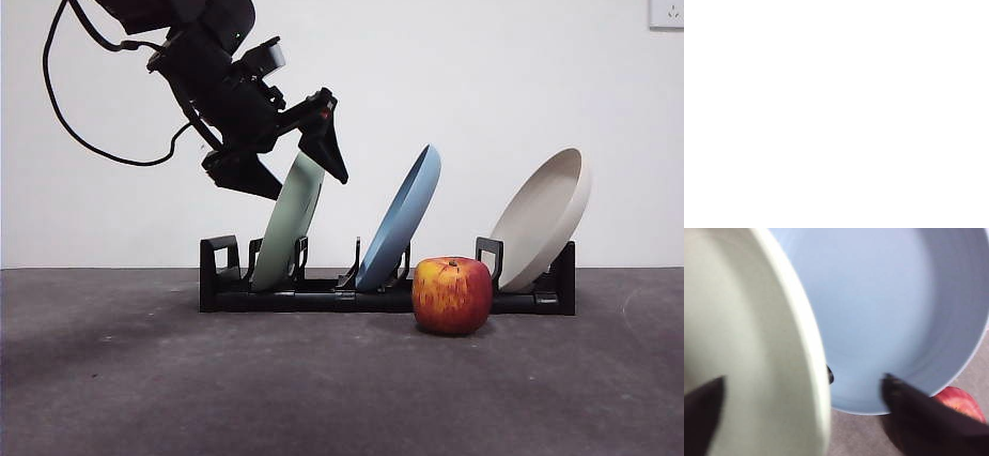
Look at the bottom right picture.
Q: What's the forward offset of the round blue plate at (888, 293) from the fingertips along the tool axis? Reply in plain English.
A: The forward offset of the round blue plate at (888, 293) from the gripper's fingertips along the tool axis is 0.095 metres.
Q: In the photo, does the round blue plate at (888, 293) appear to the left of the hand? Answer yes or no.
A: no
